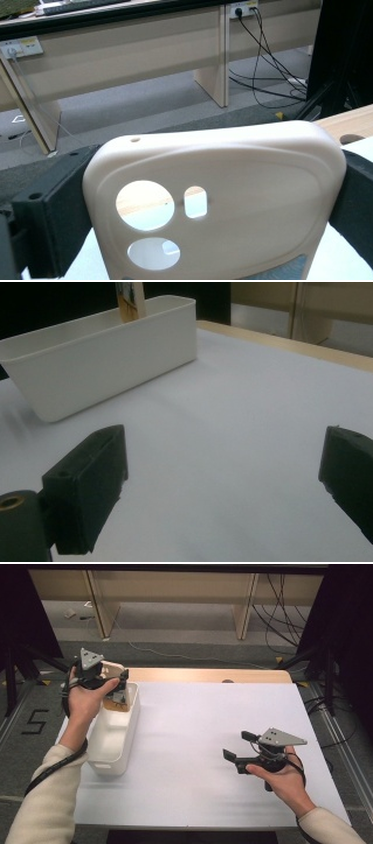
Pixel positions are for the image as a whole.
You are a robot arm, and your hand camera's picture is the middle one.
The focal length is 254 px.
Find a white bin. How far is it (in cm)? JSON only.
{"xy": [98, 357], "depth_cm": 32.4}
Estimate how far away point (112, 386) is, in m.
0.357
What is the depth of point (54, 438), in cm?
30.7
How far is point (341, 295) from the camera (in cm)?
142.7
